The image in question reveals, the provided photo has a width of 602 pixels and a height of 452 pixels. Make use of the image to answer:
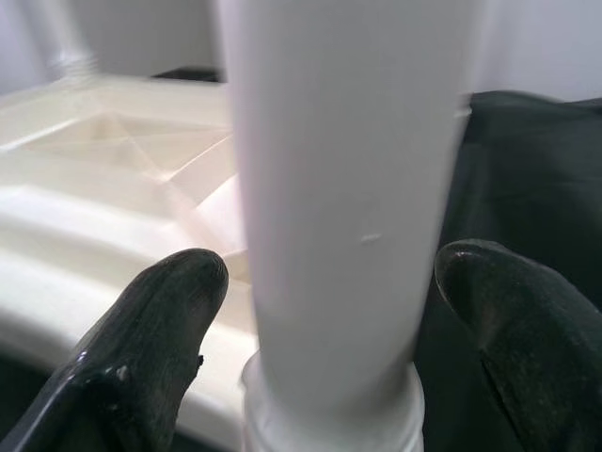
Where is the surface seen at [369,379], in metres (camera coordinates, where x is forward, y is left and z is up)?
(0.079, -0.014, -0.033)

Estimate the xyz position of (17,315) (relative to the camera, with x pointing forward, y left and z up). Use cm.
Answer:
(17.2, 13.0, -4.3)

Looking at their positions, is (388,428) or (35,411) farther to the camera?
(388,428)

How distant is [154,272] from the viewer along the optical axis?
78 mm

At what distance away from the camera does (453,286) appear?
86 millimetres

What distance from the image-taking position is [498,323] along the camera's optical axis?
0.072 metres

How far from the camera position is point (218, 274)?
0.309ft

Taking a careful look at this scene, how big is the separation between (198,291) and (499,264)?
64 mm

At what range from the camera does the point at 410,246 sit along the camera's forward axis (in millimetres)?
68

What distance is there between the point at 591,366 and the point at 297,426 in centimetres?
5.6

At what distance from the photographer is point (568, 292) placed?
0.068m

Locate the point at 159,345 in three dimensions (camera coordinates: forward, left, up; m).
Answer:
(0.066, 0.025, -0.022)

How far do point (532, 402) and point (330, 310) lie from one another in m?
0.037

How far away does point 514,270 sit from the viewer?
0.073 metres

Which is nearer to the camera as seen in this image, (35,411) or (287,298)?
(35,411)

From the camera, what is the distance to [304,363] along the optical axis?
7.8cm

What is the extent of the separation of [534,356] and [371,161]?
0.044 metres

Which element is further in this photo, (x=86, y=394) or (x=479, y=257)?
(x=479, y=257)

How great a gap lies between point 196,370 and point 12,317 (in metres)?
0.150

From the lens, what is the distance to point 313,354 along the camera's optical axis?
76 mm

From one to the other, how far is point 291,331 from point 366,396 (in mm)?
24
